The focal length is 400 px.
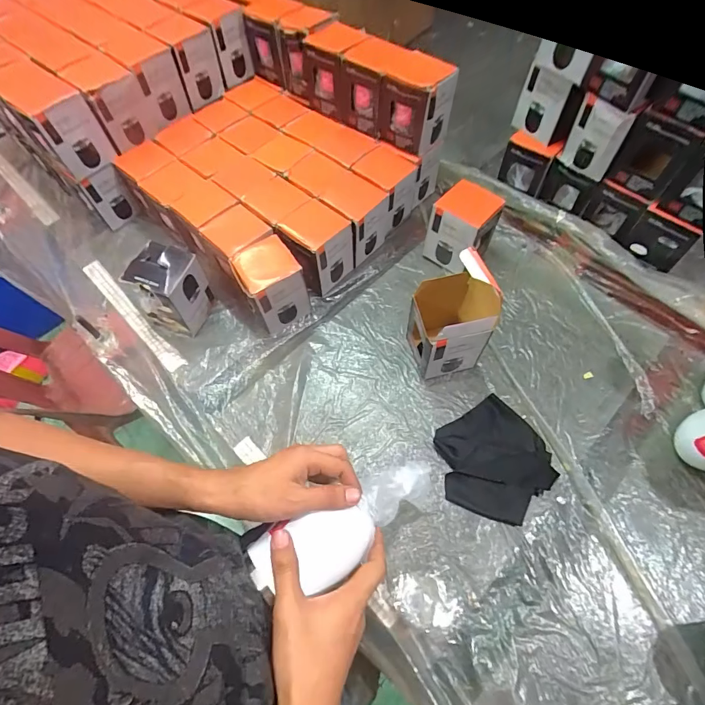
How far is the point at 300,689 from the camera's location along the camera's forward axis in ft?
0.956

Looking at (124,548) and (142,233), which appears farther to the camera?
(142,233)

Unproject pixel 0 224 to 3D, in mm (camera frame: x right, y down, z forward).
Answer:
(-825, -300, 939)

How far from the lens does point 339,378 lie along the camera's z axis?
67.4 centimetres

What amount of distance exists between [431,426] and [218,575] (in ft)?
1.322

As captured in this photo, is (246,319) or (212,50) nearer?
(246,319)

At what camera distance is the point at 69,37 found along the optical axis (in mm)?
854

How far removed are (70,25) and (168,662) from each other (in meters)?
1.213

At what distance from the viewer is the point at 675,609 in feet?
1.655

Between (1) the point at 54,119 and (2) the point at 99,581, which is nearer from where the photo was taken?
(2) the point at 99,581

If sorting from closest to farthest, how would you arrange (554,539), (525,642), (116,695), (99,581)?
1. (116,695)
2. (99,581)
3. (525,642)
4. (554,539)

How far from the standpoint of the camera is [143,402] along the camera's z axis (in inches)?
27.99

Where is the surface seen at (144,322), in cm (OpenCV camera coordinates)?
(-38.9, -5.7, 75.0)

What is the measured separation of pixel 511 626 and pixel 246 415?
465mm

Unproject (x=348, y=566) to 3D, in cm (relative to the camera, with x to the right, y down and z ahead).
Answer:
(-0.3, 20.1, 37.7)

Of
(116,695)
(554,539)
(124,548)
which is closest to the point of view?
(116,695)

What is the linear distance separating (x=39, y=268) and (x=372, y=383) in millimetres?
786

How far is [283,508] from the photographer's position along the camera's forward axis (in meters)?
0.367

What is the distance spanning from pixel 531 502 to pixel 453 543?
0.127m

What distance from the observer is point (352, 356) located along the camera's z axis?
0.693 meters

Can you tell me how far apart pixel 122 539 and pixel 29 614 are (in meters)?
0.075

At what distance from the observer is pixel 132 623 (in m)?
0.229

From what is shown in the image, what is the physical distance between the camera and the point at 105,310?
2.492 feet
